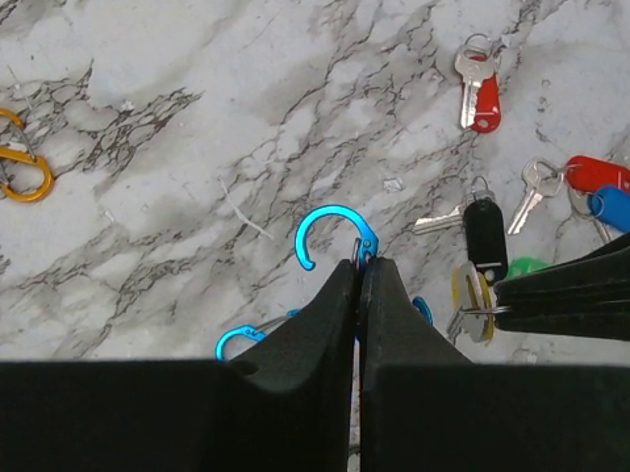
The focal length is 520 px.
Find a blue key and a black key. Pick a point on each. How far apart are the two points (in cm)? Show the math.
Blue key: at (624, 208), depth ≈ 30.9 cm
Black key: at (485, 234), depth ≈ 28.9 cm
Gap in the image plane ≈ 8.8 cm
Depth gap = 30.9 − 28.9 = 2.0 cm
Straight-line distance = √(gap in the image plane² + depth gap²) = √(8.8² + 2.0²) = 9.0 cm
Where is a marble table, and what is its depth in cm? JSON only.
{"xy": [226, 16], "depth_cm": 29.2}
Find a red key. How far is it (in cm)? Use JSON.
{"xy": [597, 171], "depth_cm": 31.2}
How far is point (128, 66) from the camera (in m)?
0.275
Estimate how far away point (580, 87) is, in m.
0.328
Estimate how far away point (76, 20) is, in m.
0.275
